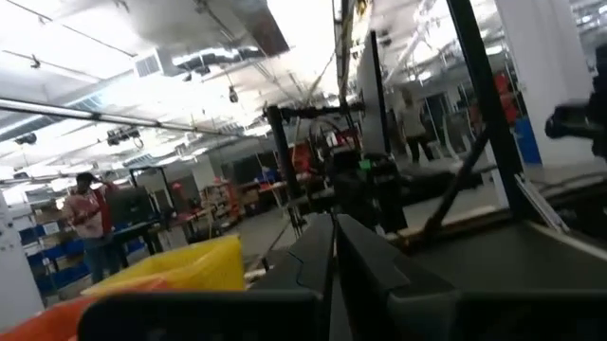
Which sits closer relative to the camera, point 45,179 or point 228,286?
point 228,286

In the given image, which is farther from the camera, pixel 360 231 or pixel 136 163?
pixel 136 163

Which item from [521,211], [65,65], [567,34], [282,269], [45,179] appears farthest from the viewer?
[45,179]

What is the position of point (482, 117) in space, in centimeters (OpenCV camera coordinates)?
(39.1, -12.3, 67.7)

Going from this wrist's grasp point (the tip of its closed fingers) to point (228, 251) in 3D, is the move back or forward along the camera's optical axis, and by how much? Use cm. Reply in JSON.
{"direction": "forward", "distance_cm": 27.5}

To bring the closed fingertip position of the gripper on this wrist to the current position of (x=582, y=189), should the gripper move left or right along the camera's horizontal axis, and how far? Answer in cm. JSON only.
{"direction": "right", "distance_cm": 62.5}

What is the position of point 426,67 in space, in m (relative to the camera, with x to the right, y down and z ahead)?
(1.719, -1.514, 4.370)

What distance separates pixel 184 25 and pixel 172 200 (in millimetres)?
2479

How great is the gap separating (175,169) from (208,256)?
4.801 metres

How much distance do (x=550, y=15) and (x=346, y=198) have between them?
327.0cm

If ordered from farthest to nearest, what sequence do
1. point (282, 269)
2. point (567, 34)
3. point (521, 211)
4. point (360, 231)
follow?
1. point (567, 34)
2. point (521, 211)
3. point (360, 231)
4. point (282, 269)

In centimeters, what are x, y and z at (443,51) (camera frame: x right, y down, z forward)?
(195.6, -173.9, 434.7)

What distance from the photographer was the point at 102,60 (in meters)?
3.568

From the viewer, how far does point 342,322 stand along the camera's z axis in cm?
43.8

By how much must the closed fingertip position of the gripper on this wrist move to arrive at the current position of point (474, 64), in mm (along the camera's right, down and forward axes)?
(354, -254, 548)

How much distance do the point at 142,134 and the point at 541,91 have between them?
5110 mm

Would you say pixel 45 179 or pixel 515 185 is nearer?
pixel 515 185

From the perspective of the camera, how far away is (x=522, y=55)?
2.954m

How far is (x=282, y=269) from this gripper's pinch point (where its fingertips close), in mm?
47

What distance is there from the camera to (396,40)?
4.469m

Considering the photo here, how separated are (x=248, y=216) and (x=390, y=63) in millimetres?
3132

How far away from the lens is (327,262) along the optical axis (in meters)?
0.069

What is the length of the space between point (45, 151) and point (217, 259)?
17.420 ft

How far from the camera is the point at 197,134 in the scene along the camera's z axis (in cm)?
486.0

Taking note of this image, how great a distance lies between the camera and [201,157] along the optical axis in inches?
190.73

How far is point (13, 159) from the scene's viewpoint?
4.064 metres

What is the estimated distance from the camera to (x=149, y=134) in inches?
185.77
